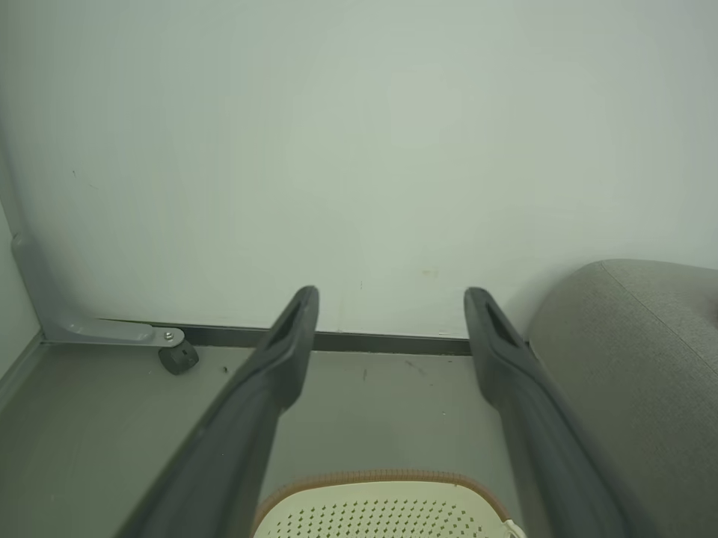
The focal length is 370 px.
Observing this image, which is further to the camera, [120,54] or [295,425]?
[295,425]

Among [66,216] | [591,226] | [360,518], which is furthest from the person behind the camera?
[591,226]

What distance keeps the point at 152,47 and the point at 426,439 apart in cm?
70.7

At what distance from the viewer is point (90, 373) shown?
0.631 metres

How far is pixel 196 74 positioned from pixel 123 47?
0.085 metres

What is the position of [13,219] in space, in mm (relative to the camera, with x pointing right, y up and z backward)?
(-479, 69, -526)

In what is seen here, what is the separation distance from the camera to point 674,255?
69.9 cm

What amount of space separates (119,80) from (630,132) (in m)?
0.756

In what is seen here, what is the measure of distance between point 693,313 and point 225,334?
790 millimetres

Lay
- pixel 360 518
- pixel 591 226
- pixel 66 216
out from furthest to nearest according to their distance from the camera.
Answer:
pixel 591 226
pixel 66 216
pixel 360 518

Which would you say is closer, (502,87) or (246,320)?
(502,87)

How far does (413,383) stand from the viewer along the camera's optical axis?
72.4cm

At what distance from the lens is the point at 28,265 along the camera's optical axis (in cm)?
54.5

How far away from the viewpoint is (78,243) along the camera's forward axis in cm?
59.1

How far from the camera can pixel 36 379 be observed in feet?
1.982

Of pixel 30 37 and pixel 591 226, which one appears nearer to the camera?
pixel 30 37

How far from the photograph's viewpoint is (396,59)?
48.7 cm

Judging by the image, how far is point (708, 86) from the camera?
517mm

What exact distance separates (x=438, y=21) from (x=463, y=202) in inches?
10.35

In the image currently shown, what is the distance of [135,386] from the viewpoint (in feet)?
2.051

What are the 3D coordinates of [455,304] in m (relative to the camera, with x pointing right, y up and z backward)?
(0.203, -0.074, -0.730)

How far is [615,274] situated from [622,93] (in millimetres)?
291

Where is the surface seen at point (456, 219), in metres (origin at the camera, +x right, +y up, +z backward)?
(0.174, 0.087, -0.624)
